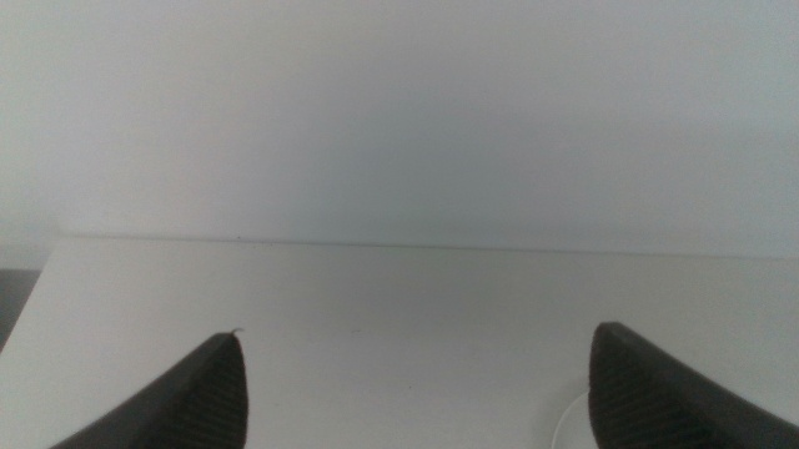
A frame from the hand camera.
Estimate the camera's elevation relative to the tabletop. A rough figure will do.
17 inches.

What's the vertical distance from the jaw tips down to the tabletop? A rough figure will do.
13 inches.

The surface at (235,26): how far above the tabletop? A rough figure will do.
9 inches.

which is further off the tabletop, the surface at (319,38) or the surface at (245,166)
The surface at (319,38).

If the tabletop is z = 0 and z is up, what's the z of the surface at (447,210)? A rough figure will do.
2 inches.

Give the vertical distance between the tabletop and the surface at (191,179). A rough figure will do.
3 inches.

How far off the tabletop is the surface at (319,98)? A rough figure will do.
7 inches.

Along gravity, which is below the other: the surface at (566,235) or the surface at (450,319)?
The surface at (450,319).

